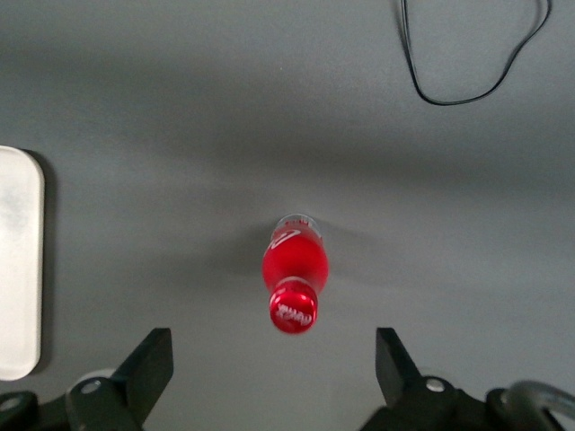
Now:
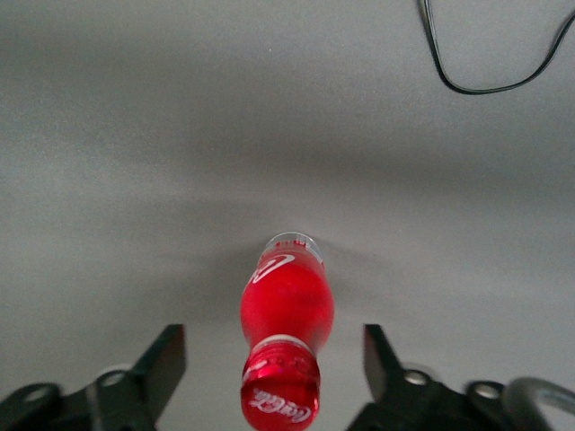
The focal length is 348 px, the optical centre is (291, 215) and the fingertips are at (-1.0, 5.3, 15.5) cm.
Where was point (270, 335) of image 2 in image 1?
[285, 277]
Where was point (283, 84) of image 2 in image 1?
[291, 96]
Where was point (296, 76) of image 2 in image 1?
[301, 89]
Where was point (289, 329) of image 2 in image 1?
[297, 273]
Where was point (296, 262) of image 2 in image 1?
[301, 235]
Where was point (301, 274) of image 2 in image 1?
[306, 242]
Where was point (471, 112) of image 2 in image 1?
[441, 120]
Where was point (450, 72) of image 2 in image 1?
[424, 87]
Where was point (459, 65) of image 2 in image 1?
[432, 82]
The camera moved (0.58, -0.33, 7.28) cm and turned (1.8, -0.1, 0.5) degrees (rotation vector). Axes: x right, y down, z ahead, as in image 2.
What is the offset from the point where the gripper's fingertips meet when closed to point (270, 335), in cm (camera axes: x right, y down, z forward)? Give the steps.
Match in image 1: (285, 277)
Lens distortion: small
Corrected for the turn = (285, 277) rotated by (-1.8, 0.1, -0.5) degrees = (286, 288)
Shift in y = 288 - 335 = -47 px
Pixels from centre = 288 - 215 = 73 px
Depth = (focal length * move down - pixels from centre * move ahead) / shift = (348 * (-0.33) - 73 * 7.28) / (-47) = (-114.84 - 531.44) / (-47) = -646.28 / (-47) = 13.8 cm
Right of the camera = (x - centre x) * depth / focal length = (270 - 291) * 13.8 / 348 = -0.8 cm
Down from the camera = (y - centre y) * depth / focal length = (335 - 215) * 13.8 / 348 = 4.8 cm
From the fingertips = (right, down, depth) - fingertips = (-0.8, 4.8, 13.8) - (-1.0, 5.3, 15.5) = (0.2, -0.5, -1.7) cm
Would closing now pinch that exact spot? yes
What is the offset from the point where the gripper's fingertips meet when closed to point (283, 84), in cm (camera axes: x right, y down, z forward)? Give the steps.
Match in image 1: (291, 96)
Lens distortion: small
Corrected for the turn = (291, 96) rotated by (-1.8, 0.1, -0.5) degrees = (291, 108)
Shift in y = 108 - 84 = 24 px
Pixels from centre = 108 - 215 = -107 px
Depth = (focal length * move down - pixels from centre * move ahead) / shift = (348 * (-0.33) - (-107) * 7.28) / 24 = (-114.84 - (-778.96)) / 24 = 664.12 / 24 = 27.7 cm
Right of the camera = (x - centre x) * depth / focal length = (283 - 291) * 27.7 / 348 = -0.6 cm
Down from the camera = (y - centre y) * depth / focal length = (84 - 215) * 27.7 / 348 = -10.4 cm
From the fingertips = (right, down, depth) - fingertips = (-0.6, -10.4, 27.7) - (-1.0, 5.3, 15.5) = (0.4, -15.7, 12.2) cm
Would closing now pinch that exact spot? no
